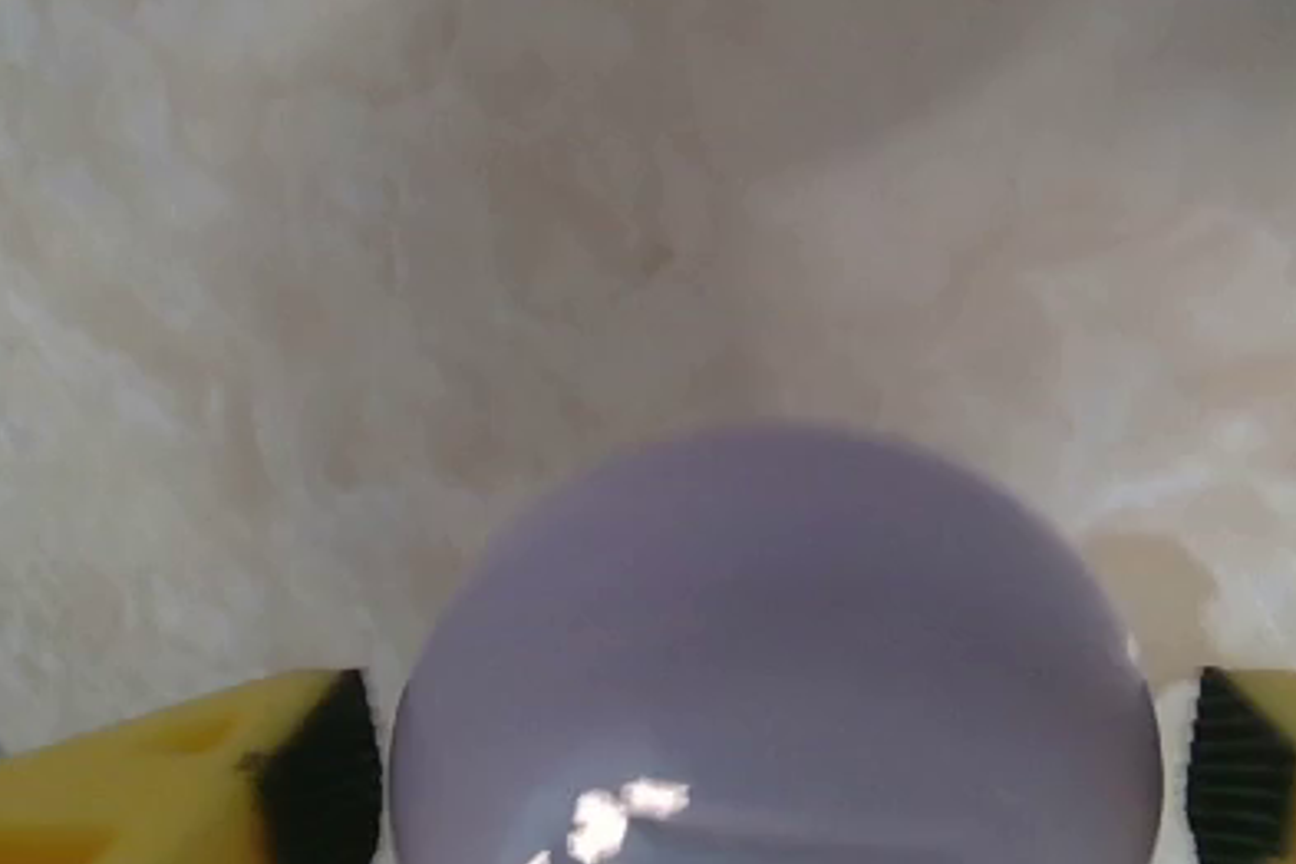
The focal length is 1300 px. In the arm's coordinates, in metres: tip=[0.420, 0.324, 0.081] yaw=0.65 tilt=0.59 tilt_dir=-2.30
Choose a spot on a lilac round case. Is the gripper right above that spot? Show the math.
Lilac round case: pixel (773, 690)
Spot straight below the gripper: (787, 734)
Error right in the image ≈ 0.005 m
Error up in the image ≈ 0.016 m
Image right, in the arm's axes = (cos(yaw), sin(yaw)) = (cos(0.65), sin(0.65)) = (0.796, 0.605)
Image up, in the arm's axes = (-sin(yaw), cos(yaw)) = (-0.605, 0.796)
Move = error right × image right + error up × image up = 0.005 × (0.796, 0.605) + 0.016 × (-0.605, 0.796) = (-0.006, 0.016) m
New position = tip + move = (0.420, 0.324) + (-0.006, 0.016) = (0.414, 0.340) m
Distance to move = √((-0.006)² + 0.016²) = 0.017 m
Lined up (within 0.02 m)? 0.017 < 0.02, so yes
